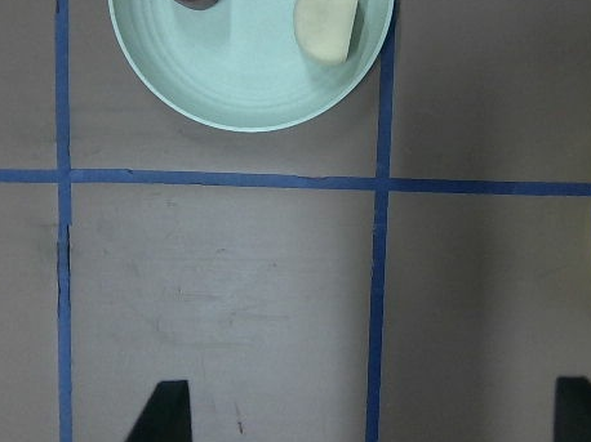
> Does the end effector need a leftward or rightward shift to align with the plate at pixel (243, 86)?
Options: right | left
left
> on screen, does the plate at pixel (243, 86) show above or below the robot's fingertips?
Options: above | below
above
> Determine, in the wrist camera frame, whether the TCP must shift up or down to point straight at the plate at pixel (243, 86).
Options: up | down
up
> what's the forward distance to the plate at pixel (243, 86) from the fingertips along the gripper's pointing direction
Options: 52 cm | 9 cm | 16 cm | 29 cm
29 cm
